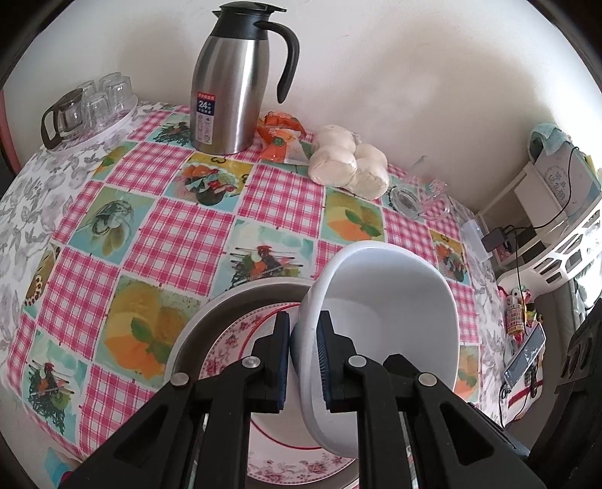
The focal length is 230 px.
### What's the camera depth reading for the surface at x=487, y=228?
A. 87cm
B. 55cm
B

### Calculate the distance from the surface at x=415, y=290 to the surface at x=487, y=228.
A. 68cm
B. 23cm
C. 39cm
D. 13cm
A

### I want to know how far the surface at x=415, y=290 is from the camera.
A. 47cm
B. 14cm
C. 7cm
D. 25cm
B

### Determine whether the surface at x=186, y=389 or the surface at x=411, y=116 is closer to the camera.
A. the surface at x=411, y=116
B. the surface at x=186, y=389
B

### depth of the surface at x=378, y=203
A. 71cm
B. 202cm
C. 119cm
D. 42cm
D

